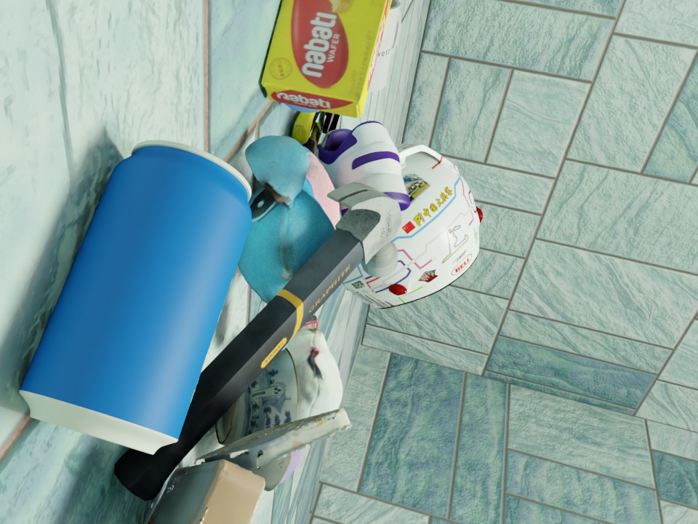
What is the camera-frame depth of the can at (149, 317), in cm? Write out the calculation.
Edge pixels: (190, 147), (91, 436)
True span across the line of sight ≈ 15.7 cm
Apparent span = sqrt((190 - 91)^2 + (436 - 147)^2) = 305 px
Focal length ≈ 670 px
Distance from the camera = focal length * true span / apparent span = 670 * 15.7 / 305 = 34.5 cm
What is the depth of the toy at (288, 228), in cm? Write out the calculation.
Edge pixels: (276, 135), (266, 303)
True span across the line of sight ≈ 16.5 cm
Apparent span = sqrt((276 - 266)^2 + (303 - 135)^2) = 168 px
Distance from the camera = focal length * true span / apparent span = 670 * 16.5 / 168 = 65.8 cm
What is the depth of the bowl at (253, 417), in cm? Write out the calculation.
Edge pixels: (292, 357), (217, 441)
True span across the line of sight ≈ 11.7 cm
Apparent span = sqrt((292 - 217)^2 + (441 - 357)^2) = 113 px
Distance from the camera = focal length * true span / apparent span = 670 * 11.7 / 113 = 69.4 cm
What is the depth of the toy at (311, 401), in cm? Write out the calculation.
Edge pixels: (308, 325), (271, 490)
True span across the line of sight ≈ 19.8 cm
Apparent span = sqrt((308 - 271)^2 + (490 - 325)^2) = 169 px
Distance from the camera = focal length * true span / apparent span = 670 * 19.8 / 169 = 78.5 cm
